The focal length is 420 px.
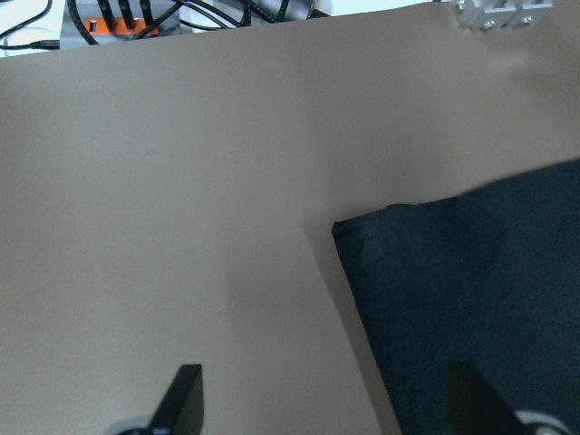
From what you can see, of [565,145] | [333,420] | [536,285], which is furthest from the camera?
[565,145]

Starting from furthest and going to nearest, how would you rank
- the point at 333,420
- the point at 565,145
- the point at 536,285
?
the point at 565,145 > the point at 536,285 > the point at 333,420

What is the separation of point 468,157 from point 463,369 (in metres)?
0.228

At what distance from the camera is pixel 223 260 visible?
0.274 meters

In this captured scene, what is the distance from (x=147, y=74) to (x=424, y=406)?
29.1cm

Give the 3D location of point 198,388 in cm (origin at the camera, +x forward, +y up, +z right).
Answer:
(12.4, -5.0, -2.7)

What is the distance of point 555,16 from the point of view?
35.2cm

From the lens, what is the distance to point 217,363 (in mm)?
251

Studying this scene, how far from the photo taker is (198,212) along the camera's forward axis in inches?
11.14

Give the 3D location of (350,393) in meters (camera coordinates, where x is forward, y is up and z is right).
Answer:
(0.253, -0.104, 0.036)

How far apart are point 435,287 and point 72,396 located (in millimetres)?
228

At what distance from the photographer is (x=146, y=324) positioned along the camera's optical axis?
25.5cm

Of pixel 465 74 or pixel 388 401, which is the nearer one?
pixel 388 401

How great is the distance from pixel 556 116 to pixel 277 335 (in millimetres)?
277

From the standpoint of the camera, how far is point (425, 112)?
32.3cm

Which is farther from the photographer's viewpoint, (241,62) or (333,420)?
(241,62)

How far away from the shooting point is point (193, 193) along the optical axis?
0.941 ft

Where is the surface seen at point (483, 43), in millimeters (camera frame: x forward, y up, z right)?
(339, 143, 156)

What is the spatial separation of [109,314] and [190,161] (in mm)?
112

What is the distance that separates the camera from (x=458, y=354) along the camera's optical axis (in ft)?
0.864

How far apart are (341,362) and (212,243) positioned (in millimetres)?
111

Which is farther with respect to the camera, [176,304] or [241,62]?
[241,62]

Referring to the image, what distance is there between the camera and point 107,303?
0.256 metres
